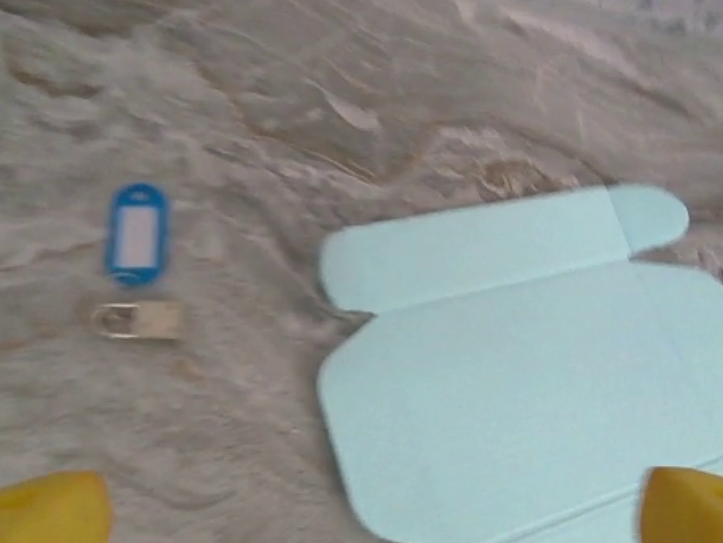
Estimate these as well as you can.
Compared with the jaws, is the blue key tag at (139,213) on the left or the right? left
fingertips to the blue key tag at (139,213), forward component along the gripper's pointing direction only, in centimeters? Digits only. 17.6
